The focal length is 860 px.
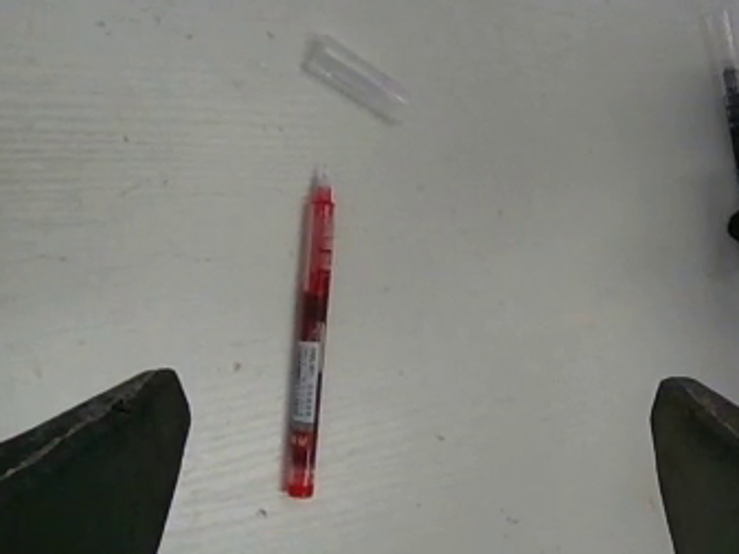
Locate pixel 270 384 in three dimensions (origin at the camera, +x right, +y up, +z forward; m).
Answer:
(-0.036, -0.040, 0.320)

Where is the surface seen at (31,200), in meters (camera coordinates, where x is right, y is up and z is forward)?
(-0.105, 0.024, 0.280)

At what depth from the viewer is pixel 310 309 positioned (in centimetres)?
32.2

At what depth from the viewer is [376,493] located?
343 mm

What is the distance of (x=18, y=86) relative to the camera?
27.8cm

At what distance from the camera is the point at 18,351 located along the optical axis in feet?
0.916

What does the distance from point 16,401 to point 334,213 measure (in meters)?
0.128

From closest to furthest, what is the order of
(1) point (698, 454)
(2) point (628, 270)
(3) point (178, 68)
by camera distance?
(1) point (698, 454) < (3) point (178, 68) < (2) point (628, 270)

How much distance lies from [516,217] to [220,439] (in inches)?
6.23

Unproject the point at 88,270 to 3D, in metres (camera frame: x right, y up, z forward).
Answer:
(-0.091, 0.002, 0.289)

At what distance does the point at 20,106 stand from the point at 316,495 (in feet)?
0.561

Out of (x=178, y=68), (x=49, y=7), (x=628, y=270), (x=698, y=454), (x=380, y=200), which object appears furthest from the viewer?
(x=628, y=270)

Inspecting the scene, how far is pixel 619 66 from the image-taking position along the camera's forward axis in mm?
405

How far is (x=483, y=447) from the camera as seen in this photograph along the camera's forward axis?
369 millimetres

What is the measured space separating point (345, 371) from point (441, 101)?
0.117 m

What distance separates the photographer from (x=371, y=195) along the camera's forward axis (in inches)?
13.39

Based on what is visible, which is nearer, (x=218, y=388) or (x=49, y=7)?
(x=49, y=7)

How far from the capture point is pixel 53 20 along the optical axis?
283 mm

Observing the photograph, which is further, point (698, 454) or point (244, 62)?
point (244, 62)

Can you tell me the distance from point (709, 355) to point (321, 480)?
0.754 ft

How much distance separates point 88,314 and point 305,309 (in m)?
0.076

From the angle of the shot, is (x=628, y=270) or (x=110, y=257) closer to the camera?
(x=110, y=257)

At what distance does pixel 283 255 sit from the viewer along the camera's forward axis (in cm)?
32.2
